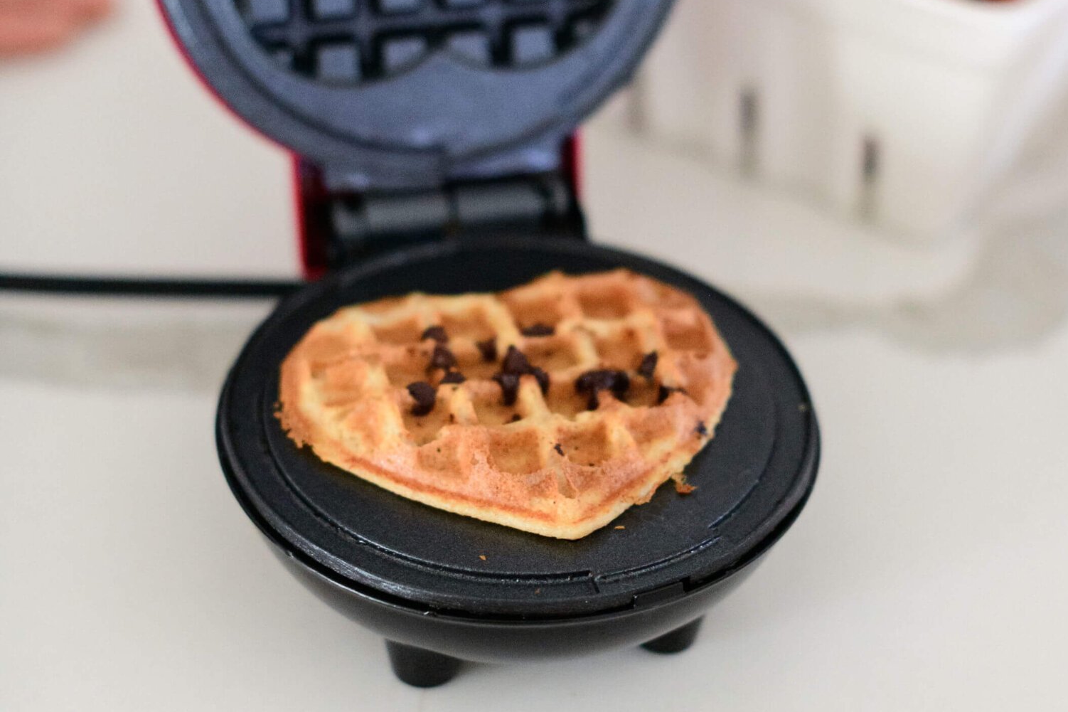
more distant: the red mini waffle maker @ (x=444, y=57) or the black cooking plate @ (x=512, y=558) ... The red mini waffle maker
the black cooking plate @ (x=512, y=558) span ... 11.6 cm
